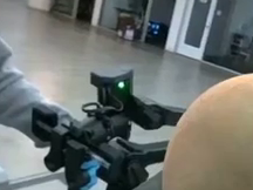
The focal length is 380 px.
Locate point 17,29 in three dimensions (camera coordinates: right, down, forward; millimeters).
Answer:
(-1378, -840, 5465)

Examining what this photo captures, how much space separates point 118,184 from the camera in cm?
79.1

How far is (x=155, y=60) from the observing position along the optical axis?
5.236m

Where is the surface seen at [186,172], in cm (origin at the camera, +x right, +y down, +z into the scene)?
(1.3, 1.7, 7.9)

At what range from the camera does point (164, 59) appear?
5277mm

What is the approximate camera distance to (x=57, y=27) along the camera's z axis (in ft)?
18.302

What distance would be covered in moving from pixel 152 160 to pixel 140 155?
0.045m

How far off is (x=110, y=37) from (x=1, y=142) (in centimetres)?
281.9

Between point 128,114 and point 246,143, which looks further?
point 128,114

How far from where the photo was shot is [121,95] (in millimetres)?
737

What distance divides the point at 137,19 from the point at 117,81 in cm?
480.7

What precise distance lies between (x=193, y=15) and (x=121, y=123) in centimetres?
464.1

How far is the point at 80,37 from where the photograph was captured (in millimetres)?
5489

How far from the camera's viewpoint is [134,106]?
2.468 ft

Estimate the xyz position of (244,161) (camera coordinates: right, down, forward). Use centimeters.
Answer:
(2.3, 1.3, 7.2)

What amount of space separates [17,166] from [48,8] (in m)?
3.378

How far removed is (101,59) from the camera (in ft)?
16.669

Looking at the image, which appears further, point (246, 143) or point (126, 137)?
point (126, 137)

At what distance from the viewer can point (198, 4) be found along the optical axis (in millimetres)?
5105

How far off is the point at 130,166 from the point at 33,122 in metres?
0.197
